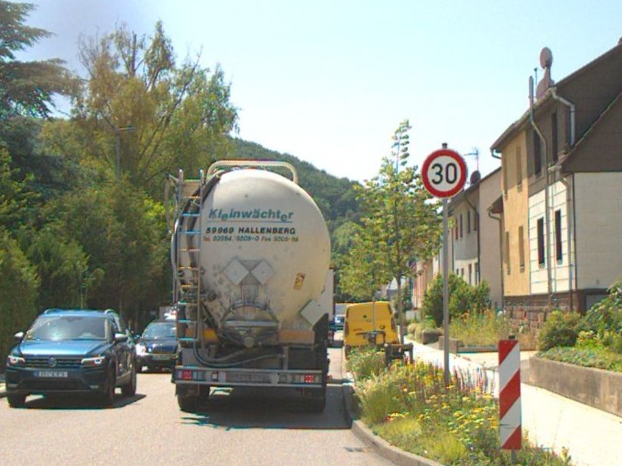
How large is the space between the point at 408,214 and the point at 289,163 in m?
4.63

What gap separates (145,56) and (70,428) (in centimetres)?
4784

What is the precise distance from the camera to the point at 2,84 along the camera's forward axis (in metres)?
56.9

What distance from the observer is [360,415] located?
20.5 m

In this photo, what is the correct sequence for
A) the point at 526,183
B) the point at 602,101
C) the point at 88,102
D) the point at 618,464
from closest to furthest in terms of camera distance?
the point at 618,464, the point at 602,101, the point at 526,183, the point at 88,102

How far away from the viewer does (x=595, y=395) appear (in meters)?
21.2

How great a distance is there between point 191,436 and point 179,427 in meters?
1.41

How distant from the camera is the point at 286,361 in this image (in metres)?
20.8

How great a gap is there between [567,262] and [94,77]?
108ft

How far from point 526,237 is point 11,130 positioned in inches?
809

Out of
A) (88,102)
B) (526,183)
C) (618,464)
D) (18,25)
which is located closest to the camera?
(618,464)

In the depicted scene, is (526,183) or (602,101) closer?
(602,101)

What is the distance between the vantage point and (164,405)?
24.4 meters

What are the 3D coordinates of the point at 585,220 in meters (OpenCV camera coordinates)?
(7.66, -0.32, 38.08)

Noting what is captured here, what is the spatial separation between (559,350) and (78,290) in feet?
68.9

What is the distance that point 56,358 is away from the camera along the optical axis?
23.9 metres

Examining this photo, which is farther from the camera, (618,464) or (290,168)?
(290,168)

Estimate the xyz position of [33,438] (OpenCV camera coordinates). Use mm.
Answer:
(-3670, 2587, 17932)

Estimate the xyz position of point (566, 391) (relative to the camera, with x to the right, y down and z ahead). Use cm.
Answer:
(453, 268, 2395)

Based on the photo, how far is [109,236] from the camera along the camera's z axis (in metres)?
49.9

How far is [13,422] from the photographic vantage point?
2055 cm

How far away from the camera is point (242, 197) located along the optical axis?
819 inches

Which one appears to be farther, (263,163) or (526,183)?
(526,183)
